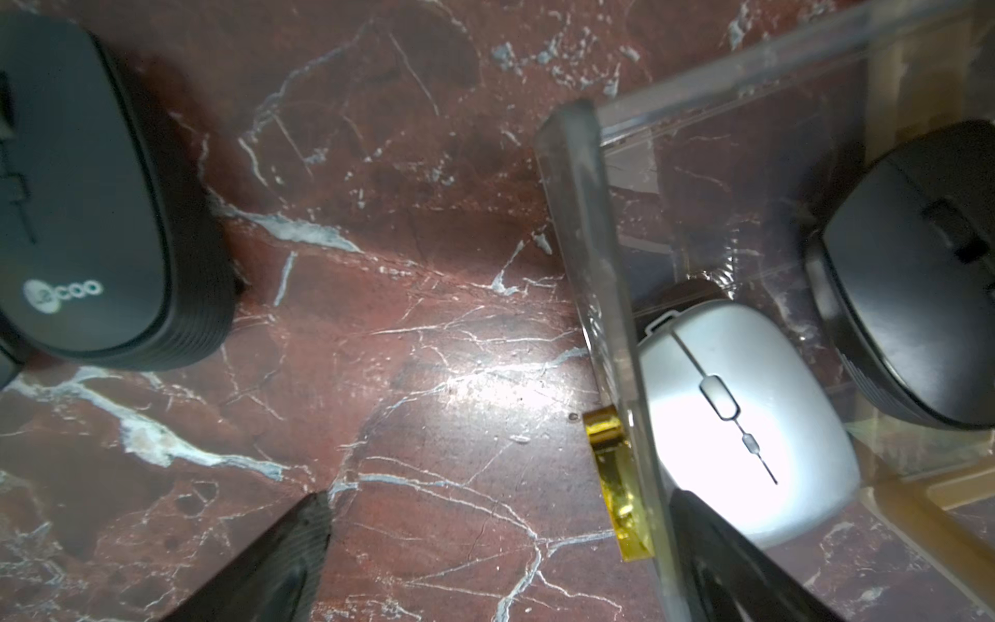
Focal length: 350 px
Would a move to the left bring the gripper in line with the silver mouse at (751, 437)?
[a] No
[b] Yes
a
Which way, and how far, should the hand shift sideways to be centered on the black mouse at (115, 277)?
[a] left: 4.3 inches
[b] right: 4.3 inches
a
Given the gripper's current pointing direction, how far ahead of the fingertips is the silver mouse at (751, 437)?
0.8 inches.
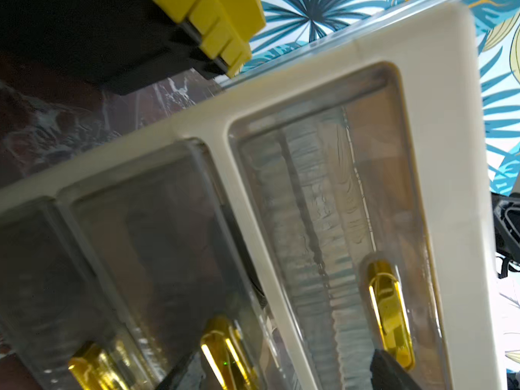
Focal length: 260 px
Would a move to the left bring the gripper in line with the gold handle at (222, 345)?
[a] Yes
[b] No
a
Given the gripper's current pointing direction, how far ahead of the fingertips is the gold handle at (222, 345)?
0.4 inches.
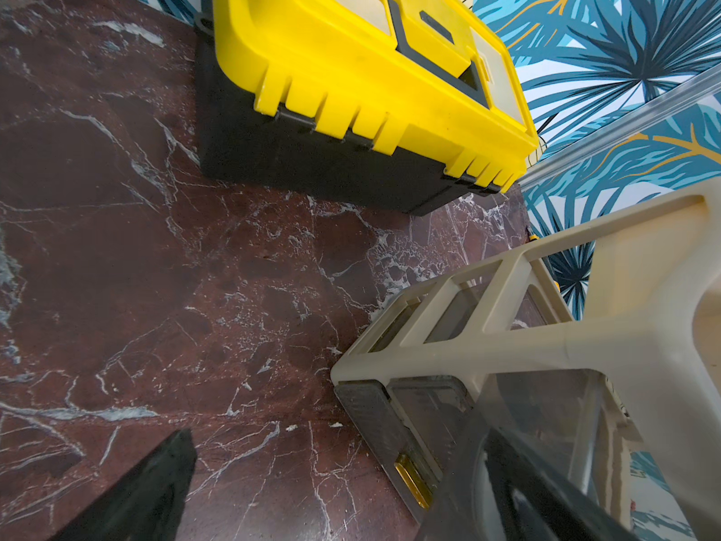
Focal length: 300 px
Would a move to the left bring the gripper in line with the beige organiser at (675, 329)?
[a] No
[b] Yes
a
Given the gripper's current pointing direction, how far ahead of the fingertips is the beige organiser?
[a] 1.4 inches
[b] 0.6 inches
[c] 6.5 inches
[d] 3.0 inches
a
